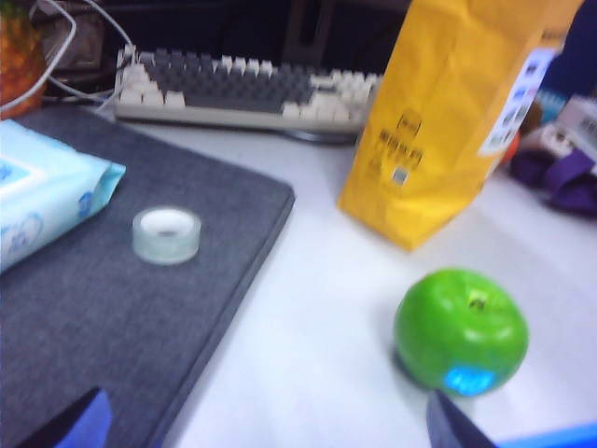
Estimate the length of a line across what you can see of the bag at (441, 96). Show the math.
True size ~ 12.0 cm
Edges: (387, 67), (514, 136)
Size in the image = sqrt((514 - 387)**2 + (136 - 67)**2) = 145 px
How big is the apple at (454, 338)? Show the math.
True size ~ 8.1 cm
Edges: (415, 378), (504, 289)
Size in the image = sqrt((504 - 415)**2 + (378 - 289)**2) = 126 px
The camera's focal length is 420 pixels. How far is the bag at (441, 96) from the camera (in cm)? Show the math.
Distance = focal length * true size / size in the image = 420 * 12.0 / 145 = 34.8 cm
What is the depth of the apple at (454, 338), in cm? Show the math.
Distance = focal length * true size / size in the image = 420 * 8.1 / 126 = 27.0 cm
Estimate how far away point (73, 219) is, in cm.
29.1
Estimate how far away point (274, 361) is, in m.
0.28
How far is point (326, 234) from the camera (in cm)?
40.5
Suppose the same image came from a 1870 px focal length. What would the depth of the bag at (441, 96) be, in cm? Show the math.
Distance = focal length * true size / size in the image = 1870 * 12.0 / 145 = 154.8 cm
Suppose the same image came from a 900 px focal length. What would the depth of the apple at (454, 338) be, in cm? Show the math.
Distance = focal length * true size / size in the image = 900 * 8.1 / 126 = 57.9 cm
